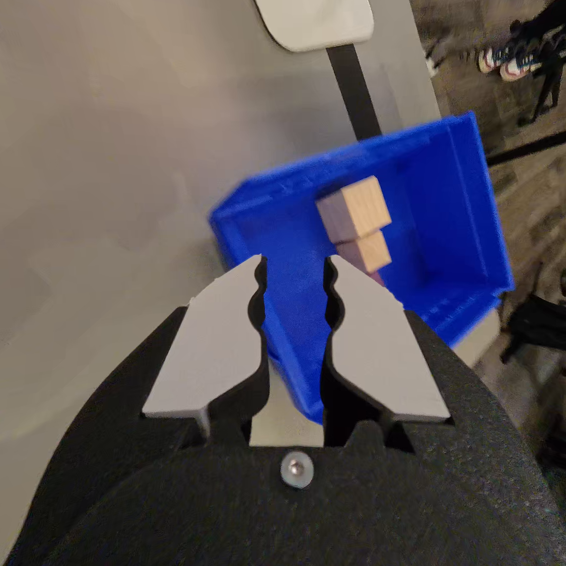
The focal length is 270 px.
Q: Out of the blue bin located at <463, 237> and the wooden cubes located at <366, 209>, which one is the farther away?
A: Between the blue bin located at <463, 237> and the wooden cubes located at <366, 209>, the one lying at greater depth is the blue bin.
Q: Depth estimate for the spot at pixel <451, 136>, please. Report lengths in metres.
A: Measured from the camera, the spot at pixel <451, 136> is 0.303 metres away.
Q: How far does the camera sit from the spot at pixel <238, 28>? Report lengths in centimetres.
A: Measured from the camera, the spot at pixel <238, 28> is 27.6 centimetres away.
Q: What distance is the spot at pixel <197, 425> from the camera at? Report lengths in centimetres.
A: In camera coordinates, the spot at pixel <197, 425> has a depth of 6.3 centimetres.
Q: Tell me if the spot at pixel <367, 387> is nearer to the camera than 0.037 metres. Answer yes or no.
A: No.
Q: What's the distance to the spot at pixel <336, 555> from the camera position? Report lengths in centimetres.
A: Seen from the camera, the spot at pixel <336, 555> lies at a depth of 4.0 centimetres.
